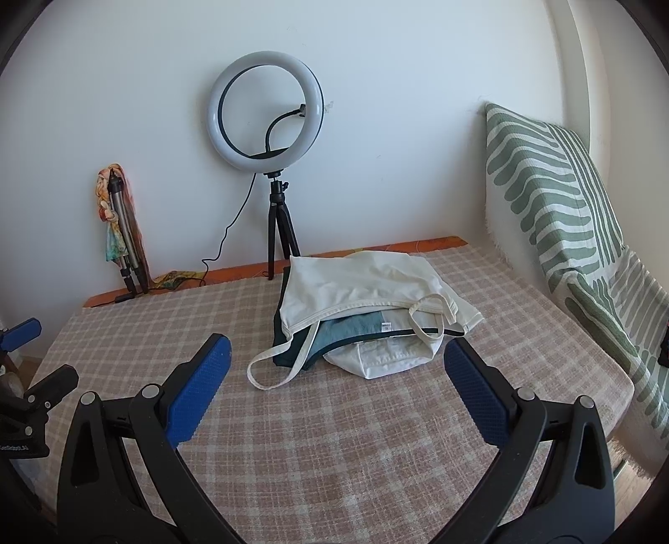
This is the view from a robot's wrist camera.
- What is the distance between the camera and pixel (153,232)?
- 530 mm, roughly.
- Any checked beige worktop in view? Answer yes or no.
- yes
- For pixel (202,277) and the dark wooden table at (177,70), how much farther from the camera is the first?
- I can't see the dark wooden table here.
